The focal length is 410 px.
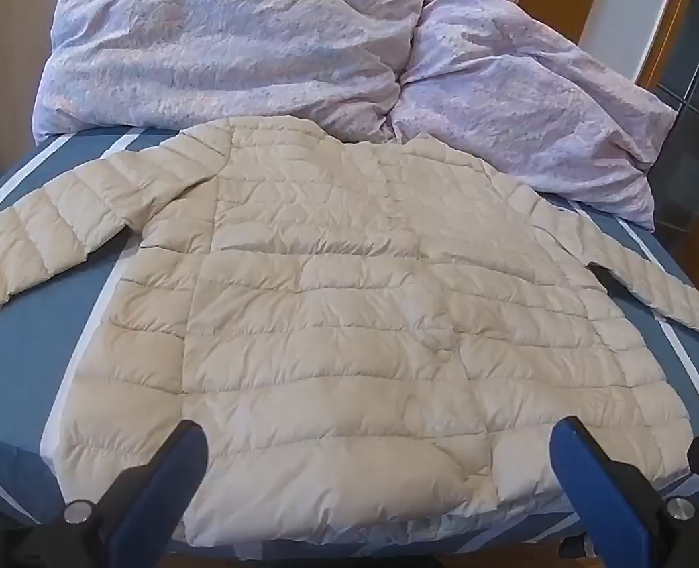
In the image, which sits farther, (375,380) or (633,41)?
(633,41)

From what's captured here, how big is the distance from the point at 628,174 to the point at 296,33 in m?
0.686

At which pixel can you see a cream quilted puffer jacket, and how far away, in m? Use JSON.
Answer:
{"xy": [357, 308], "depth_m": 0.350}

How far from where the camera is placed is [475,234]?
0.479 m

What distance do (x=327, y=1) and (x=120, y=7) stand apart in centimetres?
33.2

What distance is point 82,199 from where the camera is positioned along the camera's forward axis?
0.370 metres

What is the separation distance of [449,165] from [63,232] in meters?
0.541

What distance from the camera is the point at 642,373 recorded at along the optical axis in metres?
0.361

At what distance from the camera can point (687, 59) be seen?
0.896m

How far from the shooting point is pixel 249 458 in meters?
0.230

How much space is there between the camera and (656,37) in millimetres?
631

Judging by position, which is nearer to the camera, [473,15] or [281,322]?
[281,322]

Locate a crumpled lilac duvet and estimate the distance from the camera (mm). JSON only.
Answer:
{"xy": [263, 33], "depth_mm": 545}

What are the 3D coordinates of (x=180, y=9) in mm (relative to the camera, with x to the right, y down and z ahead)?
(-269, -428, 502)

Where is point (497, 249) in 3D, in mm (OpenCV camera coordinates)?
(173, -42, 467)

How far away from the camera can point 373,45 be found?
0.584 meters

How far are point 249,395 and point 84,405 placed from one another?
113 mm

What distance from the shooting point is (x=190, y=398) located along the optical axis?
0.843ft

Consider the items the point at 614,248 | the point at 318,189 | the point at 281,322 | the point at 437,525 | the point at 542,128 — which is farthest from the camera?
the point at 542,128
